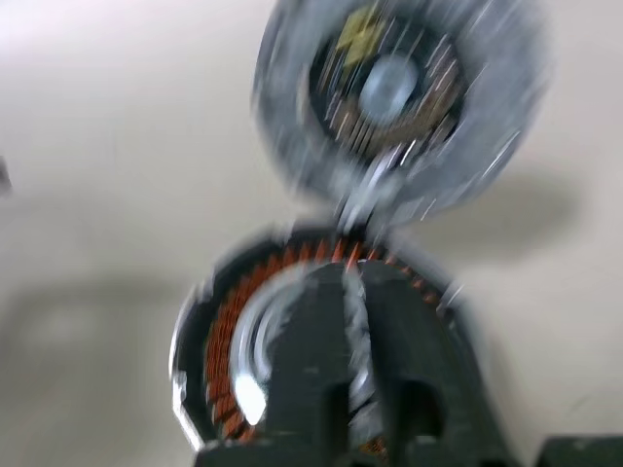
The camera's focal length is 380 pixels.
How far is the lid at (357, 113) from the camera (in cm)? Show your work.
Actual size ≈ 8.6 cm
Endpoints: (257, 113), (533, 113)
Size in pixels = 533 − 257 = 276 px
Distance = focal length × actual size / size in pixels = 380 × 8.6 / 276 = 11.8 cm
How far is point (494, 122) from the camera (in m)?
0.113
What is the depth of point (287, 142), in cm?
12.7
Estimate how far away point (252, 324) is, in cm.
12.1
